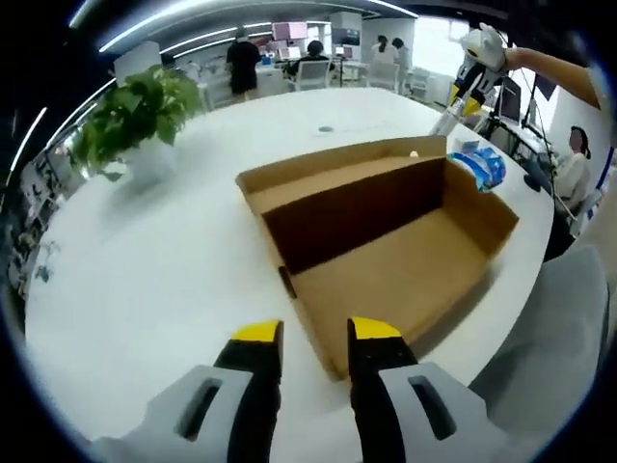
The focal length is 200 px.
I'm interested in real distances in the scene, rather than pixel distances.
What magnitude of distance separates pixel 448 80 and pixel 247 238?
5.376 metres

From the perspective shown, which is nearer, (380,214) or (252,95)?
(380,214)

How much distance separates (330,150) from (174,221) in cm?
31.0

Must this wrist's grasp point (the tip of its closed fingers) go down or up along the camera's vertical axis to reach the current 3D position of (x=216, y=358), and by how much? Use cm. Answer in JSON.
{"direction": "down", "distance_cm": 8.9}

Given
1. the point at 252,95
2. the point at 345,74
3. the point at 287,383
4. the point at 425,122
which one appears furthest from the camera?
the point at 345,74

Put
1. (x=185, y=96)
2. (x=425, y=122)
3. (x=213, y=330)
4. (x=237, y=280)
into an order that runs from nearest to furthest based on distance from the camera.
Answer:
(x=213, y=330) → (x=237, y=280) → (x=185, y=96) → (x=425, y=122)

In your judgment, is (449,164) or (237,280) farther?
(449,164)

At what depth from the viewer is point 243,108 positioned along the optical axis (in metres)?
0.734

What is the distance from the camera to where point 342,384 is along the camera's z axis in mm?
156

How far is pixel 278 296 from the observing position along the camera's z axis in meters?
0.220

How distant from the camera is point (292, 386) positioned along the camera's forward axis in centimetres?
15.5

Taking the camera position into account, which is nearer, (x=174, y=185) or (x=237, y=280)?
(x=237, y=280)

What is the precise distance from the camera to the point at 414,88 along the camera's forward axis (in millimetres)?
3361

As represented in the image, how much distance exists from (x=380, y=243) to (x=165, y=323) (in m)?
0.307

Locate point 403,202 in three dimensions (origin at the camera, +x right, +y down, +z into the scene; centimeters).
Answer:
(12.4, -3.9, 27.0)

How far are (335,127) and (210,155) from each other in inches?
13.65

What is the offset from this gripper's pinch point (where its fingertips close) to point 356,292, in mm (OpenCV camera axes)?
(48, 21, 95)

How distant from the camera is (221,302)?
213 mm

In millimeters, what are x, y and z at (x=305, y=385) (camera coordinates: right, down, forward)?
(-11, 152, 156)

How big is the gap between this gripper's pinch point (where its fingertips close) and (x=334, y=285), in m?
0.105

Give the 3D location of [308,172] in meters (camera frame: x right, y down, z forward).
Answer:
(-0.012, -0.099, 0.344)

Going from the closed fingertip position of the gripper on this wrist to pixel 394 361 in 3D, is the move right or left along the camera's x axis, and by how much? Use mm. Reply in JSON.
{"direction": "right", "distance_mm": 33}

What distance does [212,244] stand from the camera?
27.0 centimetres

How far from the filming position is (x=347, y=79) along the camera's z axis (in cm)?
327.2

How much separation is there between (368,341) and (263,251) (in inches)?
8.06

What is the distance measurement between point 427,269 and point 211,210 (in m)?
0.344

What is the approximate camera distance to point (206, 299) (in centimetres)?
21.4
